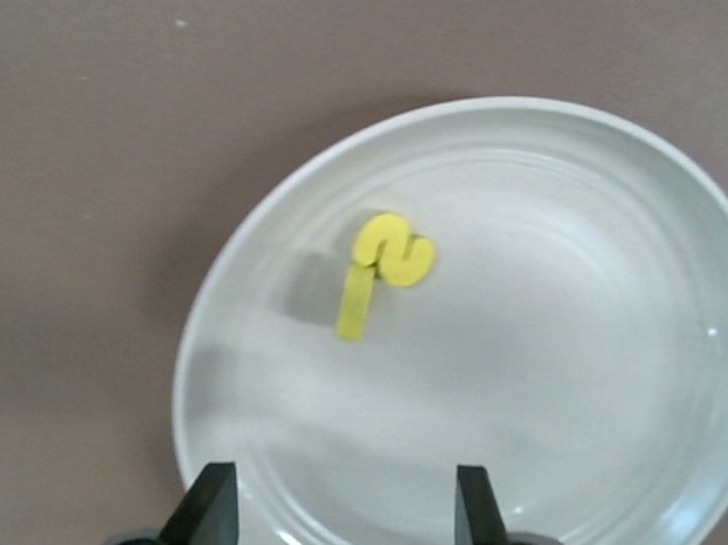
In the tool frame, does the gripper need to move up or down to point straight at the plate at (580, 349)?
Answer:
It's up.
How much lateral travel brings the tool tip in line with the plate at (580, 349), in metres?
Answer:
Probably 0.079 metres right.
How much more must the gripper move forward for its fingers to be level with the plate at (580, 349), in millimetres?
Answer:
Around 69 millimetres to go.
